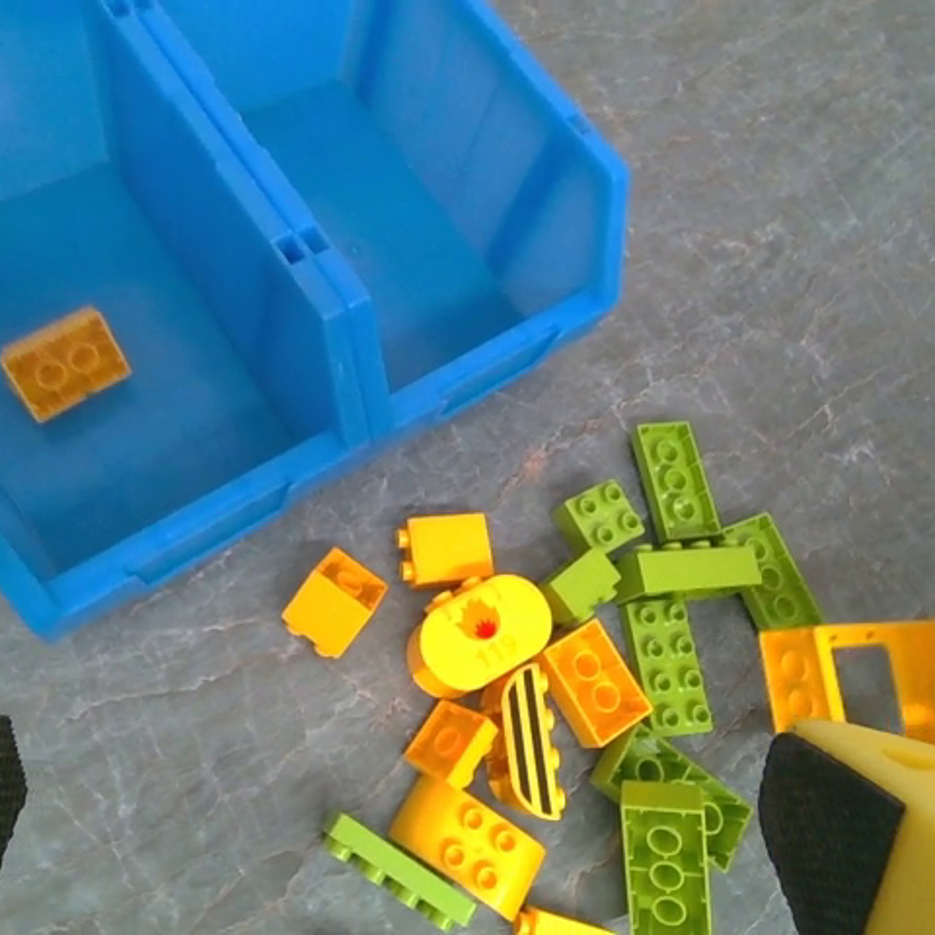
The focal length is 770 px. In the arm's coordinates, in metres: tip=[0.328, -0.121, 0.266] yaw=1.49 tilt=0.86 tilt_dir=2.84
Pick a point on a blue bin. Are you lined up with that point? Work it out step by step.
Blue bin: at (441, 224)
Going straight down, the gripper lands at: (254, 771)
Offset right in the picture ~ 0.092 m
Offset up in the picture ~ 0.294 m
Picture right, in the arm's axes = (cos(yaw), sin(yaw)) = (cos(1.49), sin(1.49)) = (0.081, 0.997)
Picture up, in the arm's axes = (-sin(yaw), cos(yaw)) = (-0.997, 0.081)
Move = offset right * picture right + offset up * picture up = 0.092 * (0.081, 0.997) + 0.294 * (-0.997, 0.081) = (-0.286, 0.116) m
New position = tip + move = (0.328, -0.121) + (-0.286, 0.116) = (0.042, -0.005) m
Length of the move = sqrt((-0.286)**2 + 0.116**2) = 0.309 m
Lined up (within 0.02 m)? 0.309 >= 0.02, so no
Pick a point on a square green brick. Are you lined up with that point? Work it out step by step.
Square green brick: at (597, 517)
Going straight down, the gripper lands at: (254, 771)
Offset right in the picture ~ 0.160 m
Offset up in the picture ~ 0.116 m
Picture right, in the arm's axes = (cos(yaw), sin(yaw)) = (cos(1.49), sin(1.49)) = (0.081, 0.997)
Picture up, in the arm's axes = (-sin(yaw), cos(yaw)) = (-0.997, 0.081)
Move = offset right * picture right + offset up * picture up = 0.160 * (0.081, 0.997) + 0.116 * (-0.997, 0.081) = (-0.103, 0.169) m
New position = tip + move = (0.328, -0.121) + (-0.103, 0.169) = (0.225, 0.048) m
Length of the move = sqrt((-0.103)**2 + 0.169**2) = 0.198 m
Lined up (within 0.02 m)? 0.198 >= 0.02, so no
